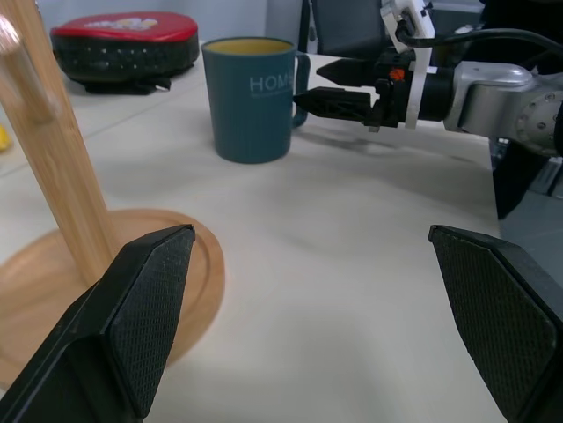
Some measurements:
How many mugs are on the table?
There is one mug.
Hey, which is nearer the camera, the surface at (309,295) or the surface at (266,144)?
The surface at (309,295) is closer to the camera.
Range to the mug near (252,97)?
Its depth is about 28.3 centimeters.
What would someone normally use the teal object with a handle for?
Drinking hot drinks
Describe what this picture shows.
A robot arm's gripper is reaching in from the right towards a teal mug on a pale tabletop, with a round wooden stand on the left, a red and black case at the back, and two dark gripper fingers in the foreground.
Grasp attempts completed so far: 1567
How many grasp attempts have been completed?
1567 grasp attempts
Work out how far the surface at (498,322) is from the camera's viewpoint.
It's 7.1 centimeters away.
